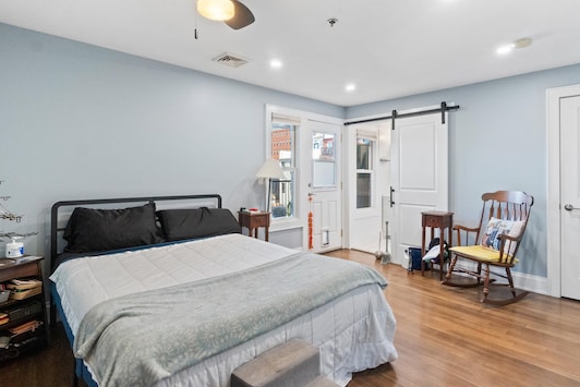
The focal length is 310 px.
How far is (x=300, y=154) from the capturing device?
473cm

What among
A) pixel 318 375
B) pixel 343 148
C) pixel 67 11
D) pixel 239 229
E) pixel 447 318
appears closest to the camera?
pixel 318 375

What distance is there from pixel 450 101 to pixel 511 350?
9.95 ft

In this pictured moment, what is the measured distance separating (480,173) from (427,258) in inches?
50.2

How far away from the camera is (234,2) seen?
1769 millimetres

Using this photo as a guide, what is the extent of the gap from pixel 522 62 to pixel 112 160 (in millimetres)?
4305

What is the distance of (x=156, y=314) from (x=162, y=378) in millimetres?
340

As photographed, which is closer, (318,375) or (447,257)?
(318,375)

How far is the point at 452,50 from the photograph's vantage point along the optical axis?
2.85 m

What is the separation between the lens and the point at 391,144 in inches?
185

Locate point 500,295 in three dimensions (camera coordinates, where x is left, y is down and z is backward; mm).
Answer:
(-2312, 1116, -3351)

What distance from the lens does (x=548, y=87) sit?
3278 mm

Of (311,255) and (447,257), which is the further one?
(447,257)

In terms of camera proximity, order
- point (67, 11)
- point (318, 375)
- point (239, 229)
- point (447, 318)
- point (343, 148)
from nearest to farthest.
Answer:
point (318, 375), point (67, 11), point (447, 318), point (239, 229), point (343, 148)

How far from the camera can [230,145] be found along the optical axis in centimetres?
400

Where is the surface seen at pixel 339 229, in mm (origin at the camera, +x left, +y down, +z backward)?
(-873, 615, -5423)

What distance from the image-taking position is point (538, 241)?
11.3 ft

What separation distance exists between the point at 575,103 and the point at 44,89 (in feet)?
16.9

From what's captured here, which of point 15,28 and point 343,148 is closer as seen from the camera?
point 15,28

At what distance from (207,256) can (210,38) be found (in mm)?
1882

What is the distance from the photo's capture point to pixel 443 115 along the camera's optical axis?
4094mm

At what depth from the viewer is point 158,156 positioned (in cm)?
343

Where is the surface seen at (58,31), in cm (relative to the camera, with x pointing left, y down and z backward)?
(194, -137, -269)
